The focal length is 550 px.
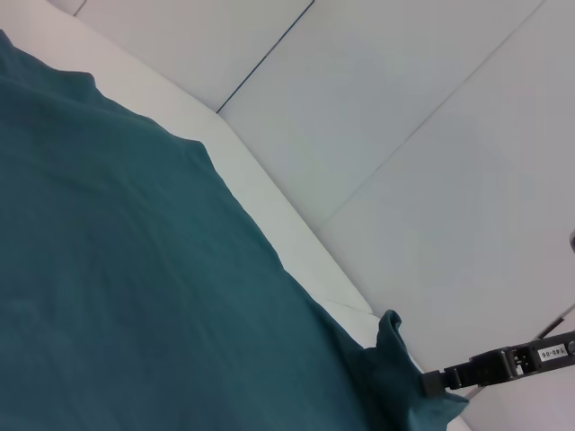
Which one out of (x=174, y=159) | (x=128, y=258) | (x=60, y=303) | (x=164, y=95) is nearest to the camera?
(x=60, y=303)

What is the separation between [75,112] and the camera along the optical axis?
20.78 inches

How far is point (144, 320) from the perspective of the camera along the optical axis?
374mm

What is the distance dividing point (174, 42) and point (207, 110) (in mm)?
157

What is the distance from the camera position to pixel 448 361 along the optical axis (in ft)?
2.710

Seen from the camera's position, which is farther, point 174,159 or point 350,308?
point 350,308

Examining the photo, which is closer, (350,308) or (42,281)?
(42,281)

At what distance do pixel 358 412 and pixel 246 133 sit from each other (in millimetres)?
734

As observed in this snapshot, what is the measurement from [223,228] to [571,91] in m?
0.557

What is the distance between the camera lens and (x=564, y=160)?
2.606 ft

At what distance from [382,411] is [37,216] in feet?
1.249

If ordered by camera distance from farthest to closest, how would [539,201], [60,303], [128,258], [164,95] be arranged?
[164,95] > [539,201] > [128,258] > [60,303]

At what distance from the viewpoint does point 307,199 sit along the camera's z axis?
1032mm

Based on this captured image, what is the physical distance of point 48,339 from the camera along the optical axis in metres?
0.291

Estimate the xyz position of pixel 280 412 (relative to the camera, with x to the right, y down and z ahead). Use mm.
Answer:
(0, 146, 415)

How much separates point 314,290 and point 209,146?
325 mm

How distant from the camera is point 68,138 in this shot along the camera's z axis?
503 millimetres

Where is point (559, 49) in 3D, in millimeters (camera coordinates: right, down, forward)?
(416, -254, 828)

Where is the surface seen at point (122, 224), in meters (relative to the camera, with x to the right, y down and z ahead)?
(-0.133, 0.004, 0.460)

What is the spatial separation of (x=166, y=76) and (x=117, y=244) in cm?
69.5

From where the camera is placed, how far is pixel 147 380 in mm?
328

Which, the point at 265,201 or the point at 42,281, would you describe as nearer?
the point at 42,281

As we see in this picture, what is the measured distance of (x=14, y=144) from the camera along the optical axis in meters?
0.427
